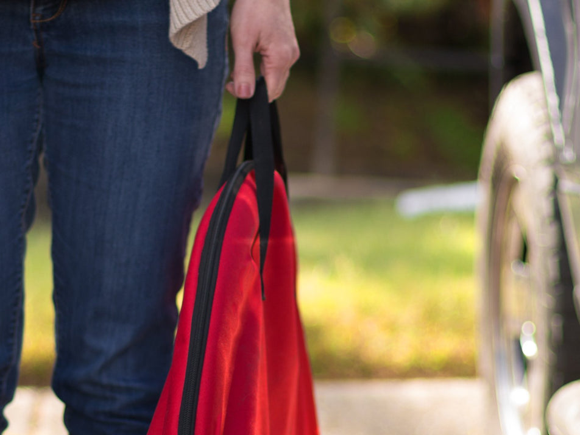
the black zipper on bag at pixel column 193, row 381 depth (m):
1.5
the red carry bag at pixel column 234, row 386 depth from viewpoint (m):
1.5
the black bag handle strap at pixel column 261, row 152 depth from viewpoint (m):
1.6
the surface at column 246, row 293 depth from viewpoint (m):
1.6
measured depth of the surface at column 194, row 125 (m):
1.6
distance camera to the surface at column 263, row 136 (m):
1.6
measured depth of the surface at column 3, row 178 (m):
1.6
